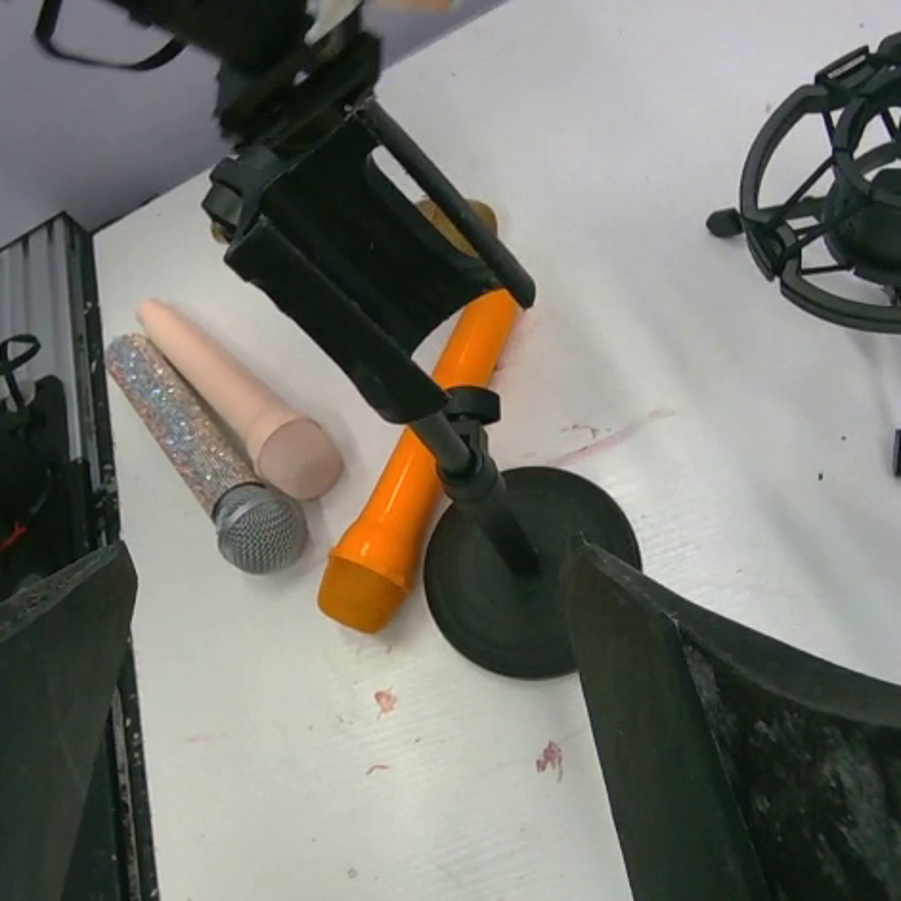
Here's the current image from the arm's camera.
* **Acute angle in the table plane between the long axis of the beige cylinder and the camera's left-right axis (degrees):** 47
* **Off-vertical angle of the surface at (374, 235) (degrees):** 26
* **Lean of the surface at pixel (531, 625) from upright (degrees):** 80
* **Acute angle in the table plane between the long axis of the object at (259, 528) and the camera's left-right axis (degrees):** 50
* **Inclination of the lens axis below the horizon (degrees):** 60
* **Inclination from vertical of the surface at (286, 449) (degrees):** 55
